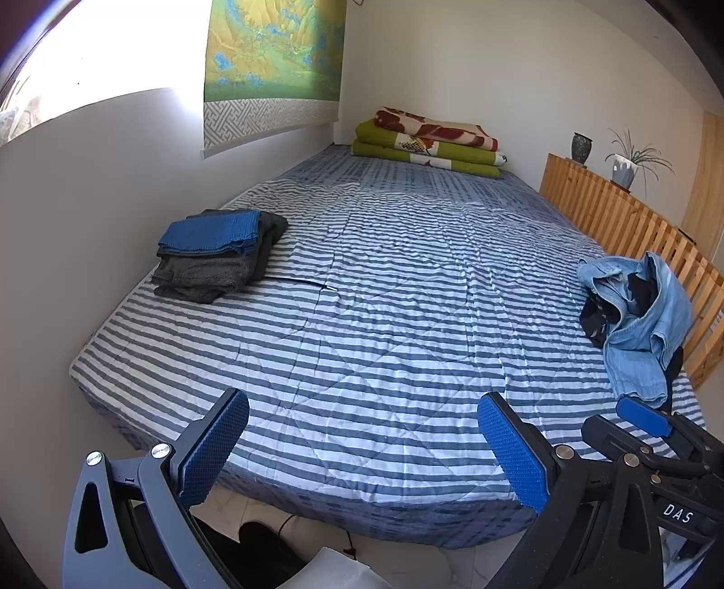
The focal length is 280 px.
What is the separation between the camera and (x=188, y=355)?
35.6 cm

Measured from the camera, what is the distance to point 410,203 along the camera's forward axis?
834 millimetres

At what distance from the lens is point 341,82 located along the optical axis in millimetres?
1490

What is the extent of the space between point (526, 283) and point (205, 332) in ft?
2.111

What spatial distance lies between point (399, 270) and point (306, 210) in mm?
394

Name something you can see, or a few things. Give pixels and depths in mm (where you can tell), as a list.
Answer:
- bed (362, 317): 443 mm
- wooden rail (634, 217)

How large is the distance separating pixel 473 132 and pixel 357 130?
2.295ft

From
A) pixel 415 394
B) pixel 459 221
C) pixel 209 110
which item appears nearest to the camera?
pixel 415 394

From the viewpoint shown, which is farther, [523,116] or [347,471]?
[523,116]

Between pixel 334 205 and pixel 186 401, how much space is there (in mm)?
678

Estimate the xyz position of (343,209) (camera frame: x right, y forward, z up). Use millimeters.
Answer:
(-60, 780, 291)

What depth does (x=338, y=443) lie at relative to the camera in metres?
0.284

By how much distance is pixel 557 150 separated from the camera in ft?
4.900

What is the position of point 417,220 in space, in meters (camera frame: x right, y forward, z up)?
(0.150, 0.744, 0.246)

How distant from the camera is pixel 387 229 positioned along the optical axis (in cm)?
68.6

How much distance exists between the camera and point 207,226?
49.6 centimetres

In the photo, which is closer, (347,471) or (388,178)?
(347,471)

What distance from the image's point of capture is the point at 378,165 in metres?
1.314
